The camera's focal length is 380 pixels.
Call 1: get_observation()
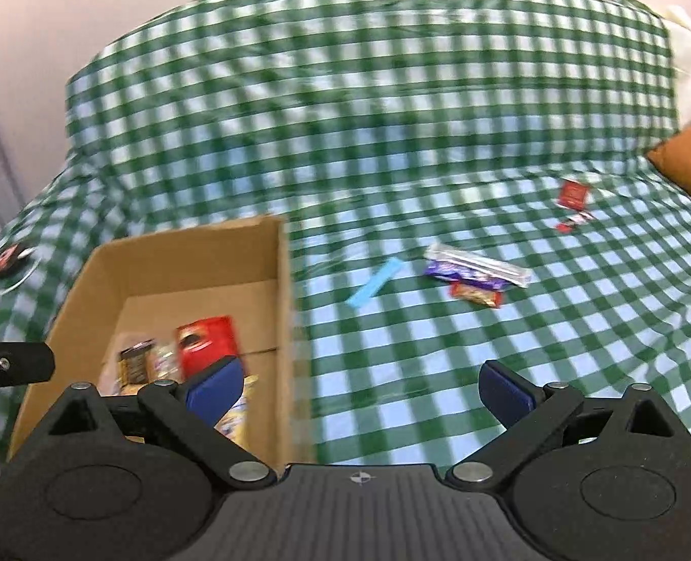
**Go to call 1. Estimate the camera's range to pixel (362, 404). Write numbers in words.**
Forty centimetres.

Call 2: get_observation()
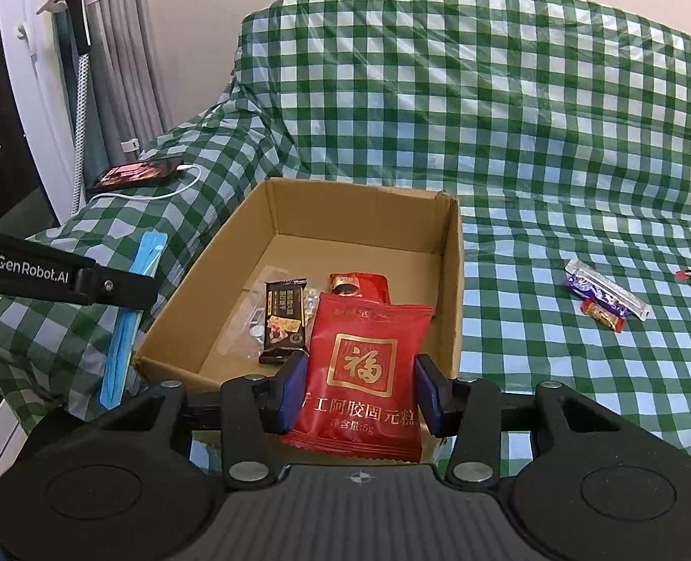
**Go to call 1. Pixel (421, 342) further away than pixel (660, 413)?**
Yep.

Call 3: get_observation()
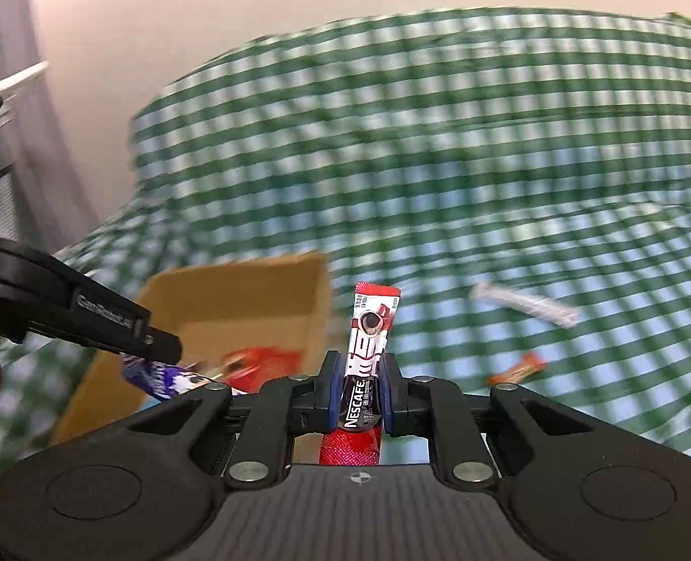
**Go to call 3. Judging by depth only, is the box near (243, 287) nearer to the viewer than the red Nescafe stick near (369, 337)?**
Nope.

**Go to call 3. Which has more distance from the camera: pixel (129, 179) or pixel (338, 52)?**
Pixel (129, 179).

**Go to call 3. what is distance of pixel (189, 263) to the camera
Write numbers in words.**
Seventy-five centimetres.

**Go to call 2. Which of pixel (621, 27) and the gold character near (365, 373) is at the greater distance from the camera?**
Pixel (621, 27).

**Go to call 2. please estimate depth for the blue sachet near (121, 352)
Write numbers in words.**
Eighteen centimetres.

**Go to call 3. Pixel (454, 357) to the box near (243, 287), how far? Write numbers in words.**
Thirty-one centimetres.

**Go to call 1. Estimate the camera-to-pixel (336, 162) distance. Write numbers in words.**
Sixty-nine centimetres.

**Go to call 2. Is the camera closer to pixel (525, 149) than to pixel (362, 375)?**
Nope.

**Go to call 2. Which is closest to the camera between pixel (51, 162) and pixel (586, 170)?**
Pixel (586, 170).

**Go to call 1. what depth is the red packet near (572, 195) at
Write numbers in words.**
Sixty-four centimetres.

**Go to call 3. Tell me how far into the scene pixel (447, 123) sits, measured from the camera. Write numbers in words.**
Sixty-four centimetres.

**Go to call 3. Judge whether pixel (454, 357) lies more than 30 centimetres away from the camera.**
Yep.

